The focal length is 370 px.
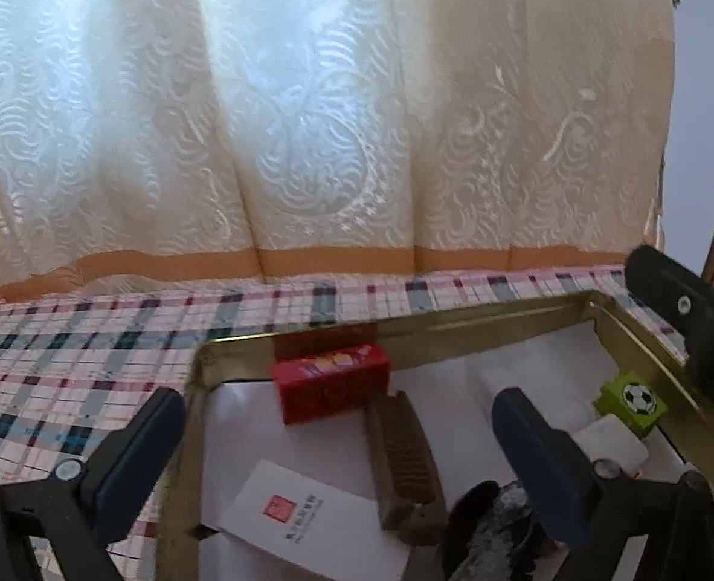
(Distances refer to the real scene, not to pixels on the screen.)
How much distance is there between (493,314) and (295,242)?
0.19 metres

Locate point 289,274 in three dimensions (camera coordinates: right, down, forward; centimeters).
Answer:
(-6.5, -1.6, 35.3)

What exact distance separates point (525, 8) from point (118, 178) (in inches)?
15.67

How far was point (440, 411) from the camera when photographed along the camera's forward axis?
8.35 inches

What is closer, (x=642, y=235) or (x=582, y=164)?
(x=582, y=164)

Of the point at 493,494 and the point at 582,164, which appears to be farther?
the point at 582,164

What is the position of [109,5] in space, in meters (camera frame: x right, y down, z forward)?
(-0.203, -0.239, 0.185)

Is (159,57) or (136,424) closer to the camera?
(136,424)

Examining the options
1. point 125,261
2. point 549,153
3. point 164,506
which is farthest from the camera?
point 125,261

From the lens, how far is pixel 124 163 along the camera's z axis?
0.905 feet

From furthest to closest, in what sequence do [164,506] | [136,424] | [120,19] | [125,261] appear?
[125,261]
[120,19]
[164,506]
[136,424]

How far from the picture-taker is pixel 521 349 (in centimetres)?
24.7

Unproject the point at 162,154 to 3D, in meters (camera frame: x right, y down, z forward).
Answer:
(-0.163, -0.115, 0.266)

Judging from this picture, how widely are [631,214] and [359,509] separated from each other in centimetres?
42.3

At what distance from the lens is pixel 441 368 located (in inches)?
9.42

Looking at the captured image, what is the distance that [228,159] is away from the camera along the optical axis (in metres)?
0.28

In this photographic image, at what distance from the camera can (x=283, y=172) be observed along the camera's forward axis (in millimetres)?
296

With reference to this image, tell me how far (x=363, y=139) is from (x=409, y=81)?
2.53 inches

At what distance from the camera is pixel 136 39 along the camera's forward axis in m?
0.20

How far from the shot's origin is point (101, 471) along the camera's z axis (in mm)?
59

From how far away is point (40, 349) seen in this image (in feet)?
0.83

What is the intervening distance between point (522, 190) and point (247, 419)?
12.05 inches

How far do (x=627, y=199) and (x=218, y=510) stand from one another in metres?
0.47
